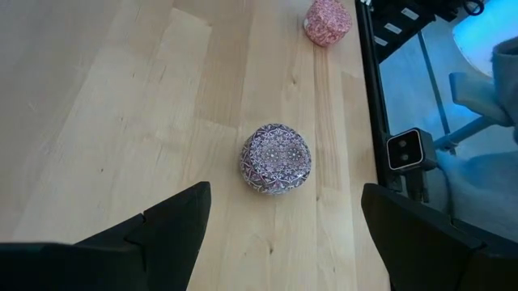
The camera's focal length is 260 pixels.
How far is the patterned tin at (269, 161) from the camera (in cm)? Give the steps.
True size ≈ 6.6 cm
Opposite edges: (243, 175), (305, 144)
Apparent size = √((305 - 243)² + (175 - 144)²) = 69 px
Distance from the camera = focal length × true size / apparent size = 260 × 6.6 / 69 = 24.9 cm
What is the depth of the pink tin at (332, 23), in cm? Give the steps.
True size ≈ 6.6 cm
Opposite edges: (303, 23), (351, 23)
Apparent size = 351 - 303 = 48 px
Distance from the camera = focal length × true size / apparent size = 260 × 6.6 / 48 = 35.8 cm
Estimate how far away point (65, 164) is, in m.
0.20
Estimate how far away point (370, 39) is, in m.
0.45
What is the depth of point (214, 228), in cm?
22.6
